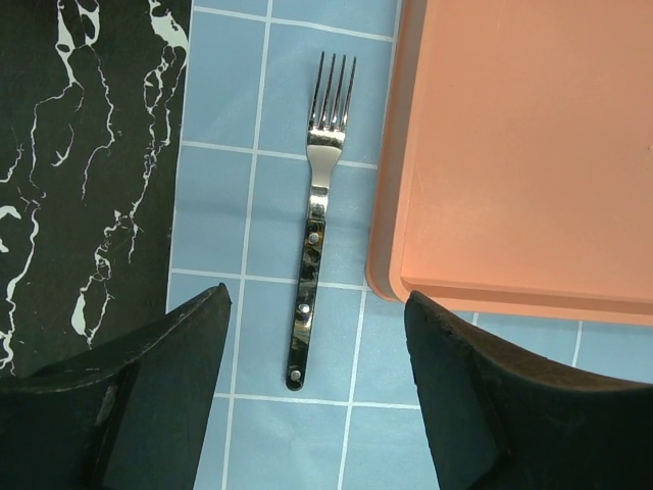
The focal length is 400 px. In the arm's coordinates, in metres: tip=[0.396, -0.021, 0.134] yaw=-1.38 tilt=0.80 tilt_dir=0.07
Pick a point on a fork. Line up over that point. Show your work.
Fork: at (324, 140)
Spot straight below the gripper: (297, 265)
Offset right in the picture ≈ 0.017 m
Offset up in the picture ≈ 0.079 m
Picture right, in the arm's axes = (cos(yaw), sin(yaw)) = (cos(-1.38), sin(-1.38)) = (0.190, -0.982)
Picture up, in the arm's axes = (-sin(yaw), cos(yaw)) = (0.982, 0.190)
Move = offset right * picture right + offset up * picture up = 0.017 * (0.190, -0.982) + 0.079 * (0.982, 0.190) = (0.081, -0.002) m
Goal = tip + move = (0.396, -0.021) + (0.081, -0.002) = (0.477, -0.023) m
Distance to move = sqrt(0.081^2 + (-0.002)^2) = 0.081 m
Lined up before the move (within 0.02 m)? 0.081 >= 0.02, so no
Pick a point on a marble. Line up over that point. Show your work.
Marble: at (94, 70)
Spot straight below the gripper: (297, 265)
Offset right in the picture ≈ -0.124 m
Offset up in the picture ≈ 0.120 m
Picture right, in the arm's axes = (cos(yaw), sin(yaw)) = (cos(-1.38), sin(-1.38)) = (0.190, -0.982)
Picture up, in the arm's axes = (-sin(yaw), cos(yaw)) = (0.982, 0.190)
Move = offset right * picture right + offset up * picture up = -0.124 * (0.190, -0.982) + 0.120 * (0.982, 0.190) = (0.094, 0.145) m
Goal = tip + move = (0.396, -0.021) + (0.094, 0.145) = (0.490, 0.124) m
Distance to move = sqrt(0.094^2 + 0.145^2) = 0.173 m
Lined up before the move (within 0.02 m)? 0.173 >= 0.02, so no
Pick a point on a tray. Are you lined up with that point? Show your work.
Tray: at (513, 208)
Spot straight below the gripper: (297, 265)
Offset right in the picture ≈ 0.141 m
Offset up in the picture ≈ 0.036 m
Picture right, in the arm's axes = (cos(yaw), sin(yaw)) = (cos(-1.38), sin(-1.38)) = (0.190, -0.982)
Picture up, in the arm's axes = (-sin(yaw), cos(yaw)) = (0.982, 0.190)
Move = offset right * picture right + offset up * picture up = 0.141 * (0.190, -0.982) + 0.036 * (0.982, 0.190) = (0.062, -0.132) m
Goal = tip + move = (0.396, -0.021) + (0.062, -0.132) = (0.458, -0.153) m
Distance to move = sqrt(0.062^2 + (-0.132)^2) = 0.146 m
Lined up (within 0.02 m)? 0.146 >= 0.02, so no
